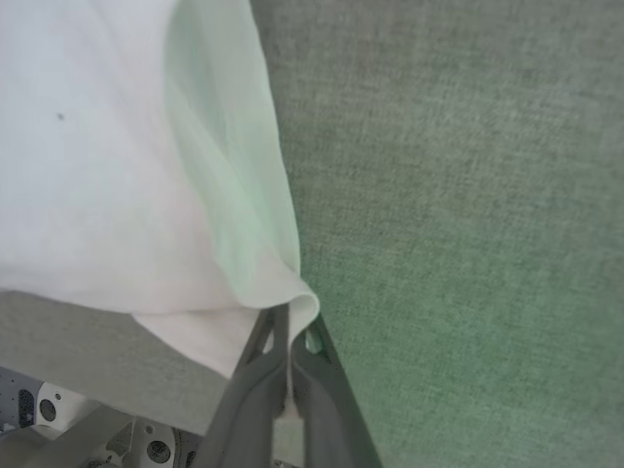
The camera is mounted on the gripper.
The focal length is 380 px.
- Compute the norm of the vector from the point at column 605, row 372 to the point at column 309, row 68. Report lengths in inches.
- 3.9 inches
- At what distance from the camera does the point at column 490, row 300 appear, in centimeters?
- 9.2 centimeters
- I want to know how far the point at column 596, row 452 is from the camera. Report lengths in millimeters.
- 99 millimeters
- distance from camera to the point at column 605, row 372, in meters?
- 0.094 meters
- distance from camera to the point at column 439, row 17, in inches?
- 3.2 inches
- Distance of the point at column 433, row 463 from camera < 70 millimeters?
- no
